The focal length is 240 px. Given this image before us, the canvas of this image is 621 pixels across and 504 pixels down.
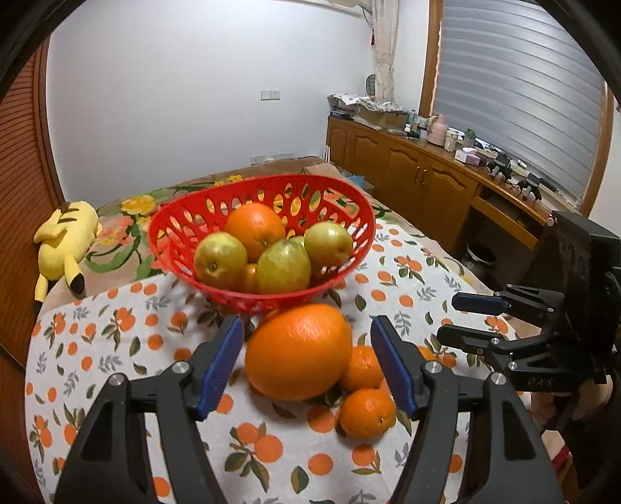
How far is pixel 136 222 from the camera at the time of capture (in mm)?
856

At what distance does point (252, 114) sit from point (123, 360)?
6.628ft

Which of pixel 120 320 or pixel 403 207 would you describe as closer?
pixel 120 320

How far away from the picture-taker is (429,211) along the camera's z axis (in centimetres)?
137.7

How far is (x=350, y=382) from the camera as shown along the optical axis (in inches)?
7.16

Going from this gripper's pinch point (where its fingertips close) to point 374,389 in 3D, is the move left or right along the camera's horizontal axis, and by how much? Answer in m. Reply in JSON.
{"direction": "right", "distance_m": 0.055}

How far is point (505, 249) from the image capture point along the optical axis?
1.17 meters

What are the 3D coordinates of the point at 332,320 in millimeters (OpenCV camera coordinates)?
(17, 45, 169)

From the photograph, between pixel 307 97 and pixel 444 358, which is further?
pixel 307 97

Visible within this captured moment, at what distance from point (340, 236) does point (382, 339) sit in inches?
6.09

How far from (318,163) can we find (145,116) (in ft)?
4.59

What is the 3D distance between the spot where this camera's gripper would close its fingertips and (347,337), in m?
0.06

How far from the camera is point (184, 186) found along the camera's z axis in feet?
3.65

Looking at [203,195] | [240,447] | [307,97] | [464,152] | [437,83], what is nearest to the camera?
[240,447]

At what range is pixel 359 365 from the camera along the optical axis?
185mm

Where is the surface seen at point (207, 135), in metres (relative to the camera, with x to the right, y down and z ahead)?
(-0.820, -0.996, 1.633)

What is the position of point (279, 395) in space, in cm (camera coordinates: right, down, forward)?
(-2.2, 10.3, 15.6)

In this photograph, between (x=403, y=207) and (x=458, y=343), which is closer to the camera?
(x=458, y=343)

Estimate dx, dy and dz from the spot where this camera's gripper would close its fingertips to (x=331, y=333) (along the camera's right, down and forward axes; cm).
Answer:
(1.6, 1.9, 3.0)

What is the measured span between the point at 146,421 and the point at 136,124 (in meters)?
1.99

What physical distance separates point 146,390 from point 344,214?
283mm

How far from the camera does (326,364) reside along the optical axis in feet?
0.50

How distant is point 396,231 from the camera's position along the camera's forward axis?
0.42 meters

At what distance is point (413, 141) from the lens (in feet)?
4.58

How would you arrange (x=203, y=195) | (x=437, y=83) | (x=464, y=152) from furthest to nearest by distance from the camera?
(x=437, y=83)
(x=464, y=152)
(x=203, y=195)

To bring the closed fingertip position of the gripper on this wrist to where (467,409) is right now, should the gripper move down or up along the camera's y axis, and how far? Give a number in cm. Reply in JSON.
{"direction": "down", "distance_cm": 2.0}

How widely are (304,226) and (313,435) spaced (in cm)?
26.7
